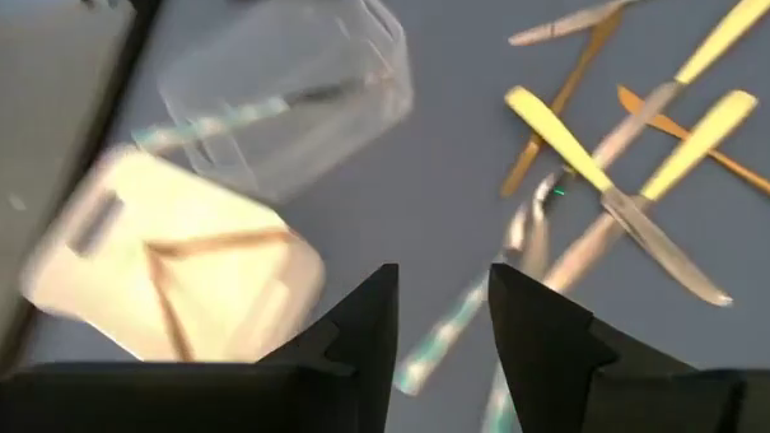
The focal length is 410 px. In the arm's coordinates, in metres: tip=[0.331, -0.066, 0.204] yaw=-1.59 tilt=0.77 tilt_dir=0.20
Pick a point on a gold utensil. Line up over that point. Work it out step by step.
Gold utensil: at (662, 122)
Where the gripper would land: (480, 345)
Gap right in the picture ≈ 0.156 m
Gap up in the picture ≈ 0.164 m
Picture right, in the arm's axes = (cos(yaw), sin(yaw)) = (cos(-1.59), sin(-1.59)) = (-0.019, -1.000)
Picture up, in the arm's axes = (-sin(yaw), cos(yaw)) = (1.000, -0.019)
Move = gap right × picture right + gap up × picture up = 0.156 × (-0.019, -1.000) + 0.164 × (1.000, -0.019) = (0.161, -0.159) m
New position = tip + move = (0.331, -0.066) + (0.161, -0.159) = (0.492, -0.225) m
Distance to move = √(0.161² + (-0.159)²) = 0.226 m
Lined up before moving (within 0.02 m)? 0.226 ≥ 0.02, so no
